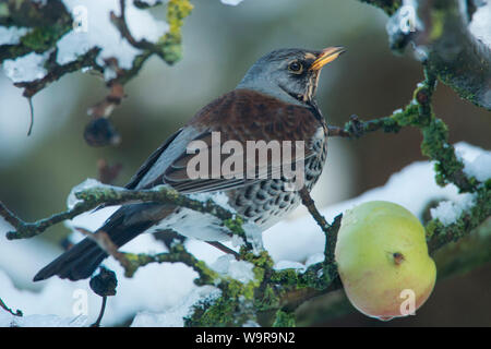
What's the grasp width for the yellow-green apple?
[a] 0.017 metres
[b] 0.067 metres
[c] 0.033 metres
b
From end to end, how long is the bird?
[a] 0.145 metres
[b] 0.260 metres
b
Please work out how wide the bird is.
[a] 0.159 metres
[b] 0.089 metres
b
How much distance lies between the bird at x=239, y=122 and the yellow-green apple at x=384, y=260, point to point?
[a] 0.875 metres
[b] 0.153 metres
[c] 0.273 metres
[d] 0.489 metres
b
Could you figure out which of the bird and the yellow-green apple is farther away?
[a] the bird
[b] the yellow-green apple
a
